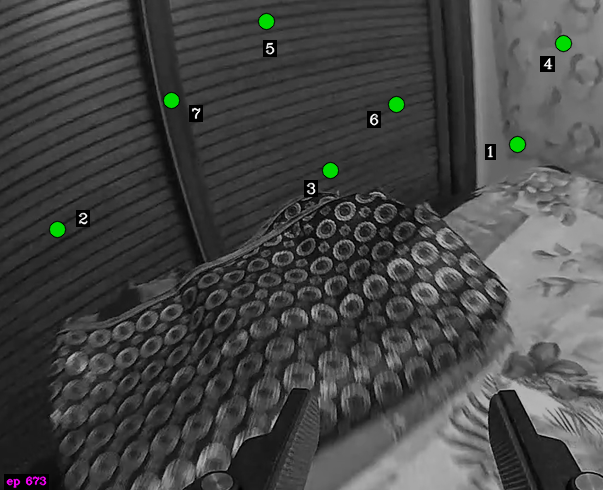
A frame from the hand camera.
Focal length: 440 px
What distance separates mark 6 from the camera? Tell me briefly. Roughly 103.0 cm.
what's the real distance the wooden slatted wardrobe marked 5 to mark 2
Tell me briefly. My estimate is 52.2 cm.
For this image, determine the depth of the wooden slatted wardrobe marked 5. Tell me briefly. The camera is 77.2 cm from the wooden slatted wardrobe marked 5.
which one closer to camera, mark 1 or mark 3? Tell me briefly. Mark 3.
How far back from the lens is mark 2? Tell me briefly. That's 68.1 cm.
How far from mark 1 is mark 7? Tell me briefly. Around 171.0 cm, point to point.
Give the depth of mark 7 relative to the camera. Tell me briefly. Depth: 72.2 cm.
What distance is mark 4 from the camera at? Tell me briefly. 151.1 cm from the camera.
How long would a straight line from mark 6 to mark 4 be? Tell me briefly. That's roughly 110.9 cm.
